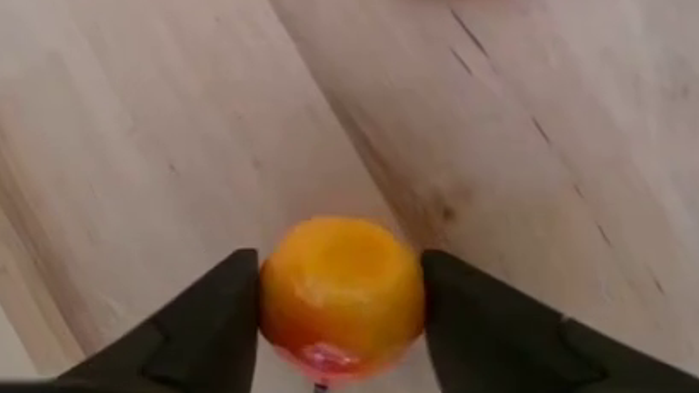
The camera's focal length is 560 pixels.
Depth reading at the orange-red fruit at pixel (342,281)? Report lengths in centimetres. 9.2 cm
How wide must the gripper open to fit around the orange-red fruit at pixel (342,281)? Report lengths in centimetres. 2.7 cm
